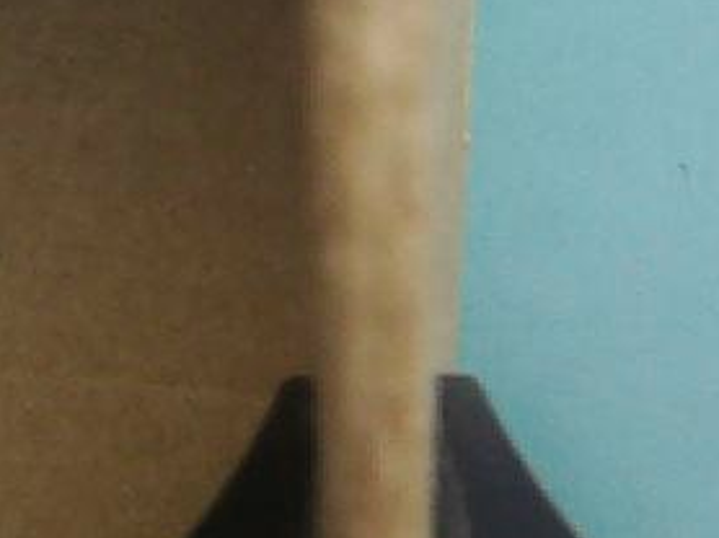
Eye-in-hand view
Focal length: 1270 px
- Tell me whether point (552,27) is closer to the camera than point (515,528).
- No.
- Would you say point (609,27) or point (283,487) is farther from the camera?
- Point (609,27).
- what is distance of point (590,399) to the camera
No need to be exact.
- Approx. 426 mm.
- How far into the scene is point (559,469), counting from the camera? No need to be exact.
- Approx. 422 mm.
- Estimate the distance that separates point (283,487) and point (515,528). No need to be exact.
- Approx. 17 mm.
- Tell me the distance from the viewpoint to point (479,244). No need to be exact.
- Approx. 446 mm.
